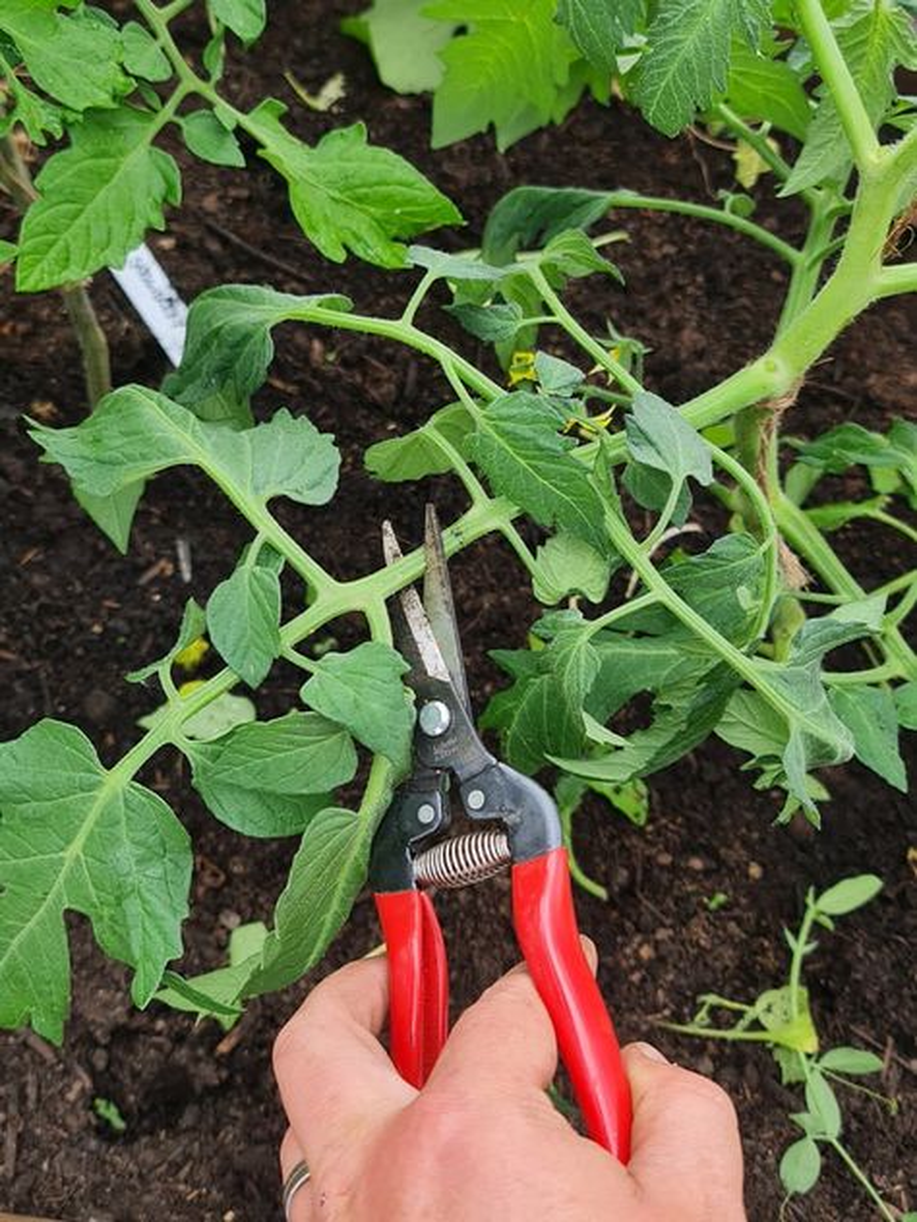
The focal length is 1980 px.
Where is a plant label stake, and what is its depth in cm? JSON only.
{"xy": [153, 300], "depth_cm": 77.3}
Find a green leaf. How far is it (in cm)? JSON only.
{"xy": [188, 441], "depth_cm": 56.8}
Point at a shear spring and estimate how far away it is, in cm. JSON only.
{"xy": [463, 859], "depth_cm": 55.4}
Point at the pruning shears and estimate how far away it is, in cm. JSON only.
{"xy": [474, 861], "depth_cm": 55.4}
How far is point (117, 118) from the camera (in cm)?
61.4
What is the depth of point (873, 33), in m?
0.588
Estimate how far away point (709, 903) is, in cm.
75.2
